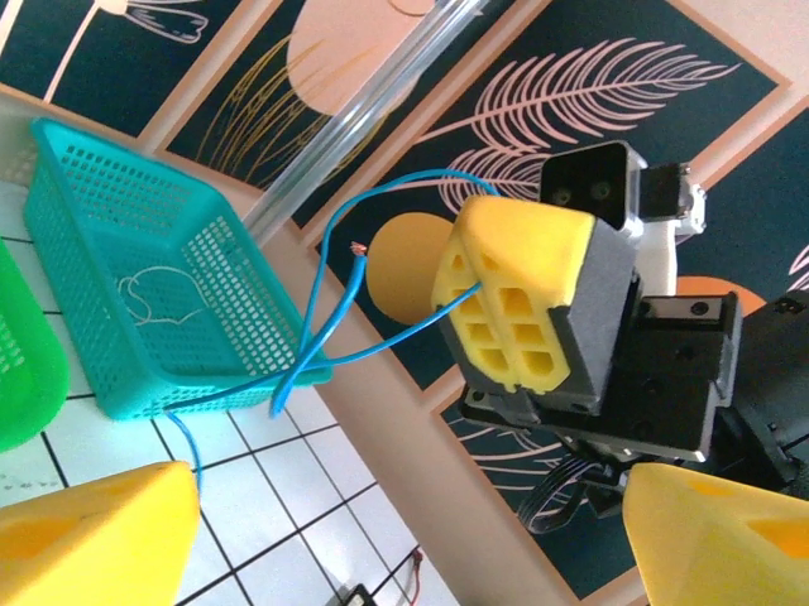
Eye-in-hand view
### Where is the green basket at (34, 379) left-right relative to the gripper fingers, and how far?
From here, 0.244 m to the left.

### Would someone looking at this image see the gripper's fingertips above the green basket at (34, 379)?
No.

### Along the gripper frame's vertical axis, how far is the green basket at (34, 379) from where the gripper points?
Shift 0.116 m down.

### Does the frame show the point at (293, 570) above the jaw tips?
No.

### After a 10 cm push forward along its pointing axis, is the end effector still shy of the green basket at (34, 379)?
Yes.

